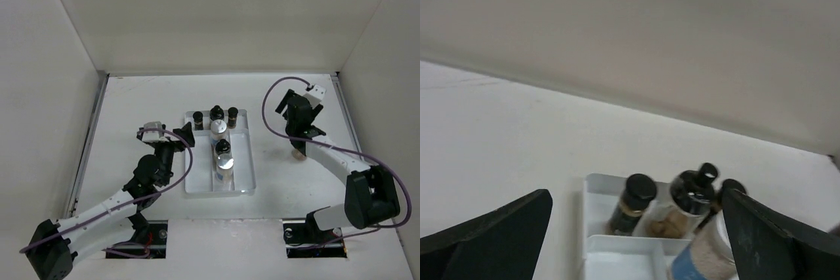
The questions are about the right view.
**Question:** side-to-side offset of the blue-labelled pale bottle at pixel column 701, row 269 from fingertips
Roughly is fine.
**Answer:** Right 0.06m

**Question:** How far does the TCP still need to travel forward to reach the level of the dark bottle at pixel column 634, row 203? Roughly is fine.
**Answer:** Roughly 0.10m

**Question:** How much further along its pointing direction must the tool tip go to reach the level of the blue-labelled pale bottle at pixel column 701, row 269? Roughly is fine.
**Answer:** Roughly 0.03m

